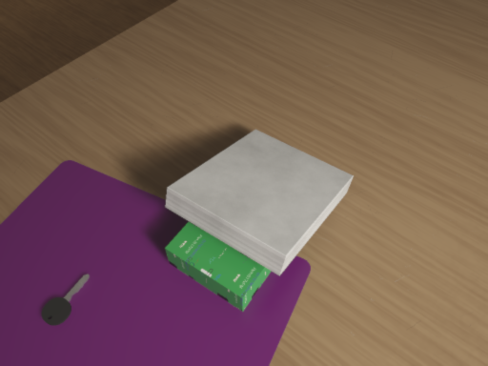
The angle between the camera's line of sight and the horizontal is 52 deg.
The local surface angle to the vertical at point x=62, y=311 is 89 deg.
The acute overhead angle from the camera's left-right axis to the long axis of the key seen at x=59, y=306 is 68 deg.
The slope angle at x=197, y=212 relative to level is 71 deg.
